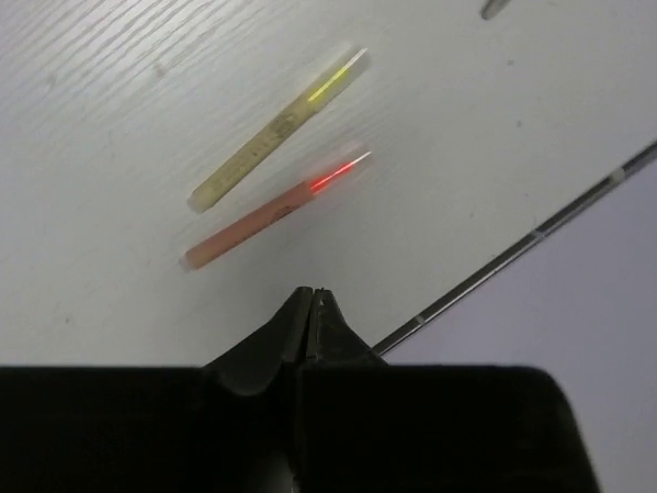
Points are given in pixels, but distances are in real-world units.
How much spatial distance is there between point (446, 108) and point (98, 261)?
0.685 feet

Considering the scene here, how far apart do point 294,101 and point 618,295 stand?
0.27m

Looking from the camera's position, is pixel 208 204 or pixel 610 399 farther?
pixel 610 399

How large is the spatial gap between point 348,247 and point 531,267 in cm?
13.0

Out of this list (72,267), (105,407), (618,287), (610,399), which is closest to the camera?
(105,407)

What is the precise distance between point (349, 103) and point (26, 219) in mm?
175

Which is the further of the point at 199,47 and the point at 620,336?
the point at 620,336

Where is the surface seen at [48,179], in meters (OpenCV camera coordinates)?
(-0.138, -0.033, 0.211)

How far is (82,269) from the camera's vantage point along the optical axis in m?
0.23

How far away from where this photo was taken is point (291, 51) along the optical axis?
0.707 feet

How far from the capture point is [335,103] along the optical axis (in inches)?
8.99

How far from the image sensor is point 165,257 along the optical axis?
23.5cm

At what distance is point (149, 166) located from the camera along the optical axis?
21.9 centimetres

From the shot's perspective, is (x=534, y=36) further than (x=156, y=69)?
Yes

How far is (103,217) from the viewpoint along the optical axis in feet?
0.73

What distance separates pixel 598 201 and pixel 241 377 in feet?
0.95

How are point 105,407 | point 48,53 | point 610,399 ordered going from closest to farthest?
1. point 105,407
2. point 48,53
3. point 610,399

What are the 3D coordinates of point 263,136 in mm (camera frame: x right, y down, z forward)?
(-34, -57, 226)

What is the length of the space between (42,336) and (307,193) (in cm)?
16.7

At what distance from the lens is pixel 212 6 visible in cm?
20.2

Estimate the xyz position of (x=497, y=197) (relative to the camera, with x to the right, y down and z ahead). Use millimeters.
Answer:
(105, -31, 267)

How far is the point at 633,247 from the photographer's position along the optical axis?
0.993 feet

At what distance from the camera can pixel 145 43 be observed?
0.659 ft
